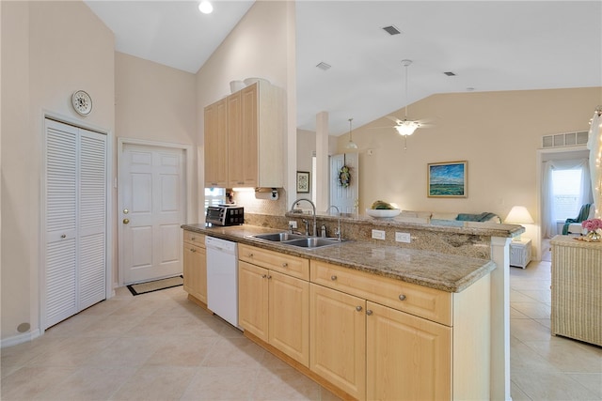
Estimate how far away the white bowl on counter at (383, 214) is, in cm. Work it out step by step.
Endpoints: (366, 212), (400, 212)
Physical size ≈ 27.6 cm
Apparent size = 400 − 366 = 34 px
Focal length ≈ 300 px
Distance = focal length × physical size / apparent size = 300 × 27.6 / 34 = 243.5 cm
